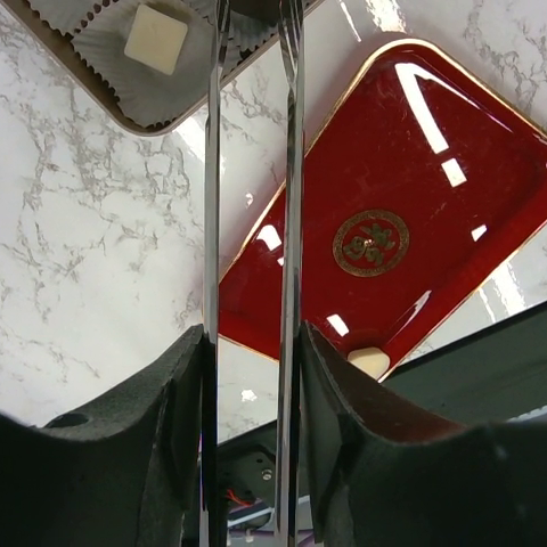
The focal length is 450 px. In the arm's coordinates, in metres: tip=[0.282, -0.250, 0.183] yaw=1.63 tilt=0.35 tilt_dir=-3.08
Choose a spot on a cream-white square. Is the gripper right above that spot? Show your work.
Cream-white square: at (156, 37)
Where the gripper would land: (254, 172)
Gap right in the image ≈ -0.051 m
Gap up in the image ≈ 0.082 m
Image right, in the arm's axes = (cos(yaw), sin(yaw)) = (cos(1.63), sin(1.63)) = (-0.059, 0.998)
Image up, in the arm's axes = (-sin(yaw), cos(yaw)) = (-0.998, -0.059)
Move = gap right × image right + gap up × image up = -0.051 × (-0.059, 0.998) + 0.082 × (-0.998, -0.059) = (-0.079, -0.056) m
Goal = tip + move = (0.282, -0.250) + (-0.079, -0.056) = (0.203, -0.306) m
Distance to move = √((-0.079)² + (-0.056)²) = 0.097 m
Lined up (within 0.02 m)? 0.097 ≥ 0.02, so no
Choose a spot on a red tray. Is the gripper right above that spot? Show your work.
Red tray: at (430, 179)
Where the gripper would land: (254, 172)
Gap right in the image ≈ 0.117 m
Gap up in the image ≈ -0.005 m
Image right, in the arm's axes = (cos(yaw), sin(yaw)) = (cos(1.63), sin(1.63)) = (-0.059, 0.998)
Image up, in the arm's axes = (-sin(yaw), cos(yaw)) = (-0.998, -0.059)
Move = gap right × image right + gap up × image up = 0.117 × (-0.059, 0.998) + (-0.005) × (-0.998, -0.059) = (-0.002, 0.117) m
Goal = tip + move = (0.282, -0.250) + (-0.002, 0.117) = (0.280, -0.133) m
Distance to move = √((-0.002)² + 0.117²) = 0.117 m
Lined up (within 0.02 m)? 0.117 ≥ 0.02, so no
